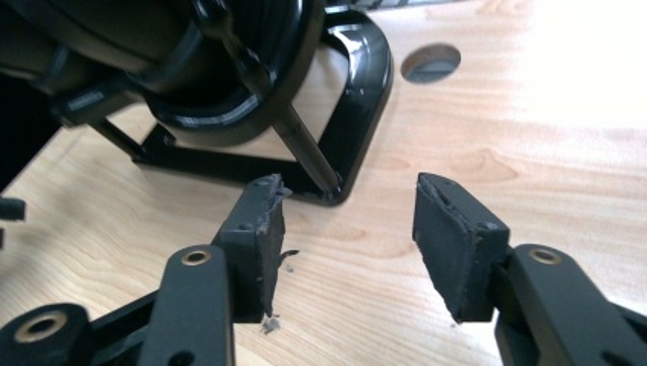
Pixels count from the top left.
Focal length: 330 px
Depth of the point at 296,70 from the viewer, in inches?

approximately 6.6 in

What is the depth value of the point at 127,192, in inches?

approximately 14.1 in

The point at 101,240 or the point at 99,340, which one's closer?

the point at 99,340

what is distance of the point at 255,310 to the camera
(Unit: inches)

approximately 3.0 in

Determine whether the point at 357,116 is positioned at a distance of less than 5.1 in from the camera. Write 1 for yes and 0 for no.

0

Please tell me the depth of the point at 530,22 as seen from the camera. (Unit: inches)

approximately 10.3 in

